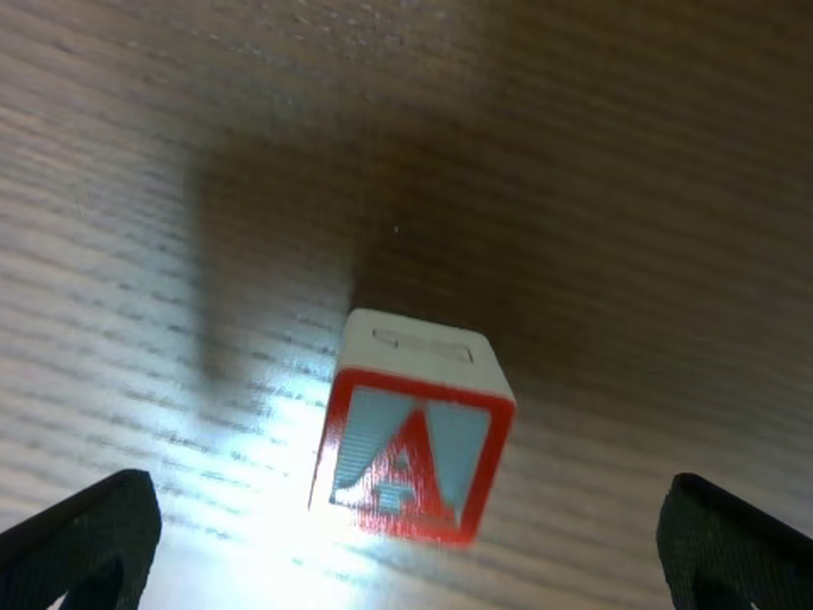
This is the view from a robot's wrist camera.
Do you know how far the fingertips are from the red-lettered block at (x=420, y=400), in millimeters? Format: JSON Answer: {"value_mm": 21}
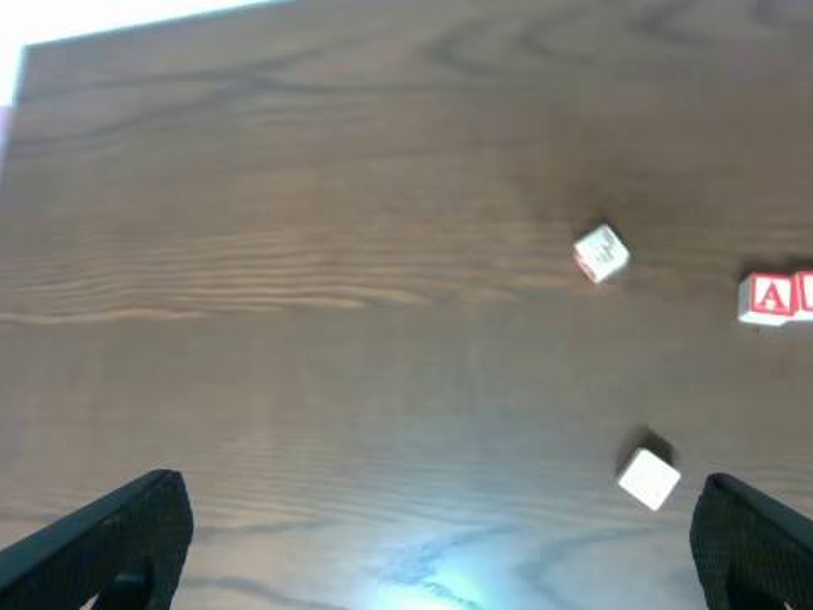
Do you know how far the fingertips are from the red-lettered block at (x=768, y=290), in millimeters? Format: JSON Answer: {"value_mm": 389}
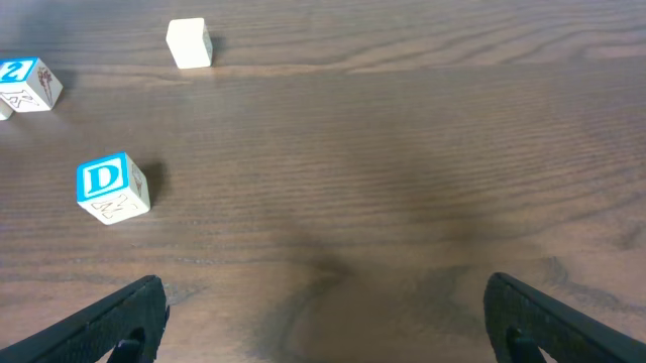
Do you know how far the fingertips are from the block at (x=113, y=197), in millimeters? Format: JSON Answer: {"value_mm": 160}
